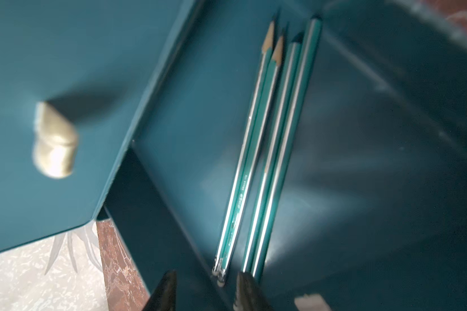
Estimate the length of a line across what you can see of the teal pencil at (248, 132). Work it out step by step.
Physical size ≈ 18.1 cm
Edge pixels: (217, 274), (273, 20)
Size in the image = sqrt((273 - 217)^2 + (274 - 20)^2) = 260 px
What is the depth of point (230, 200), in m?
0.15
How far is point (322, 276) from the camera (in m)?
0.12
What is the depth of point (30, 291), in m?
0.47
